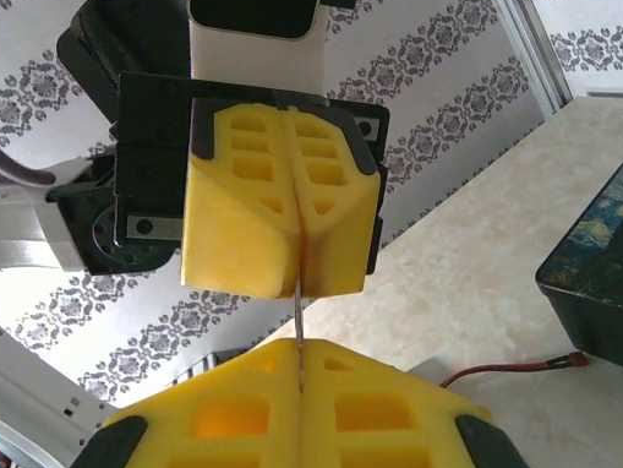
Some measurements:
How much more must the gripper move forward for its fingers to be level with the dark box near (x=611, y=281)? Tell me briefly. 22.4cm more.
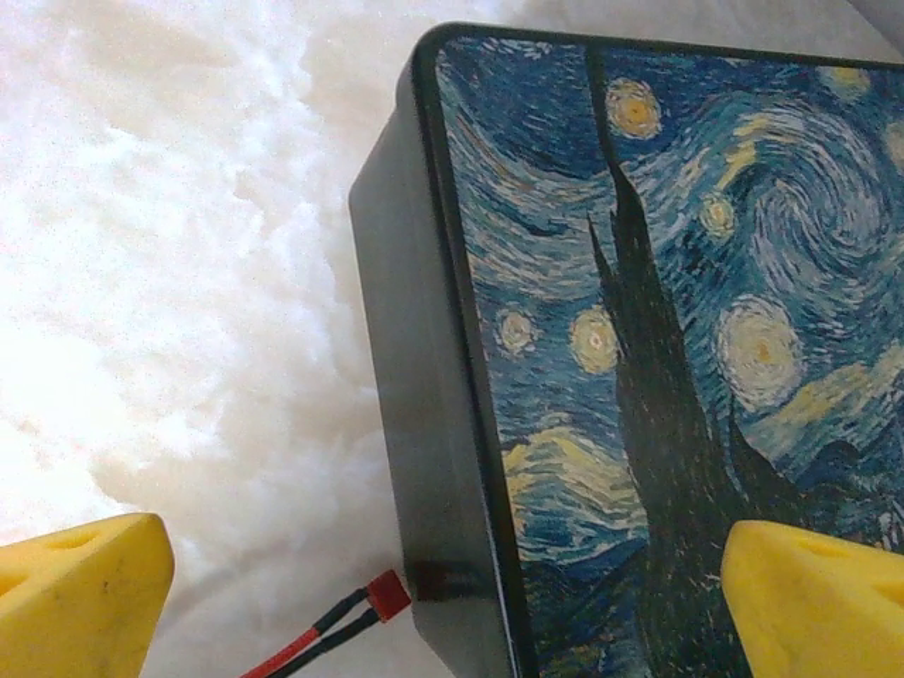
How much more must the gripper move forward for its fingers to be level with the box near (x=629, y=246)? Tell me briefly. 6.7cm more.
